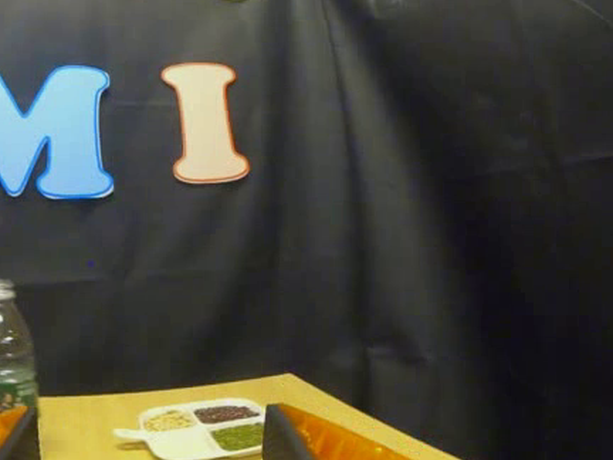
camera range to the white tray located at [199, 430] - 43.8 cm
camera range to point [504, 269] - 75.2 cm
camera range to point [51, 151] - 75.3 cm
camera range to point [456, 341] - 82.2 cm
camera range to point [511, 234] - 73.8 cm
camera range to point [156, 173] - 86.3 cm
